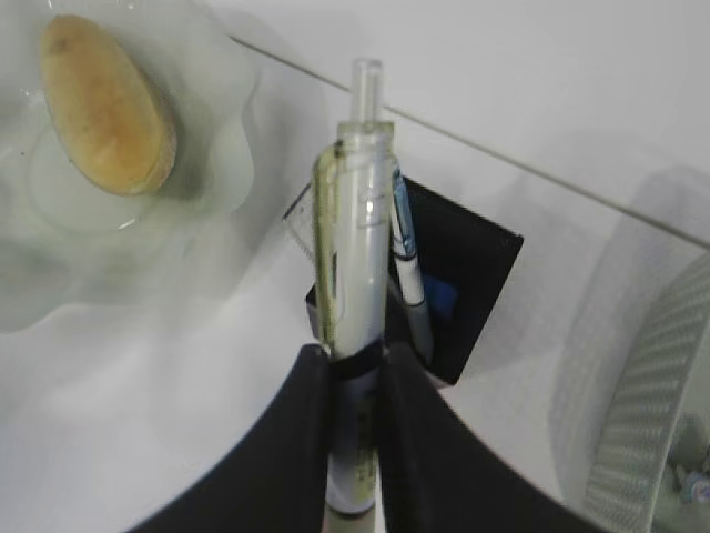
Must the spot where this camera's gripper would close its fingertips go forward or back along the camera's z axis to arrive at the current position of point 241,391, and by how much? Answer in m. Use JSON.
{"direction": "forward", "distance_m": 0.198}

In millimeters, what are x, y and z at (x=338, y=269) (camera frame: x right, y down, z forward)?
(-4, 5, 106)

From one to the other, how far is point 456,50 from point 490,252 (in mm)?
197

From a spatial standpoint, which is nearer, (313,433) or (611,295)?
(313,433)

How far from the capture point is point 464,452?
0.252 ft

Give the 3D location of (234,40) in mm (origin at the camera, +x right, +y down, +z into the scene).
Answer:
(-87, -146, 389)

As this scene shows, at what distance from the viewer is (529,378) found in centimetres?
32.7

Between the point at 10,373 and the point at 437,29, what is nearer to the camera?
the point at 10,373

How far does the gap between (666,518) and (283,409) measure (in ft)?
1.009

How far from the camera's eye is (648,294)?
1.130 feet

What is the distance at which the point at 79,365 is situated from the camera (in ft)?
1.053

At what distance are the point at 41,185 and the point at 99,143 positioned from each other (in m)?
0.086

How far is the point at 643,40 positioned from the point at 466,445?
1.337 feet

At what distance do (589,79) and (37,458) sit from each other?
423 mm

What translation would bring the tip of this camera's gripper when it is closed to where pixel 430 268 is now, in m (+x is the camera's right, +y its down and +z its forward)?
(0.042, -0.013, 0.180)

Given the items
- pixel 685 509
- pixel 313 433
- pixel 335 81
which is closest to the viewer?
pixel 313 433

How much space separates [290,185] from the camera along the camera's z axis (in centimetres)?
35.9

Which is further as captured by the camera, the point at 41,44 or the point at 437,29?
the point at 437,29

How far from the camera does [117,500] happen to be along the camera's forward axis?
0.302m

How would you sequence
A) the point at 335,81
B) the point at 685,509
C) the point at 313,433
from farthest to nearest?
the point at 335,81
the point at 685,509
the point at 313,433

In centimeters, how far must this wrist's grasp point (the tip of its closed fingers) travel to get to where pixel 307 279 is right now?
21.9

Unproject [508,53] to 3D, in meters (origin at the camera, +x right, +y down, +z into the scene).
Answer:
(0.108, -0.136, 0.389)

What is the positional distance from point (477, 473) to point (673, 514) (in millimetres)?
306

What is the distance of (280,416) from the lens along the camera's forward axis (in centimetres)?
8.7

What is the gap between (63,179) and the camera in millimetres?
349

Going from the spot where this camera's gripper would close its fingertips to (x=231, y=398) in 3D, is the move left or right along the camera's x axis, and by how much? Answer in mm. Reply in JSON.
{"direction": "left", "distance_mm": 72}

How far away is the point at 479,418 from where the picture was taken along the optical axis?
1.051 ft
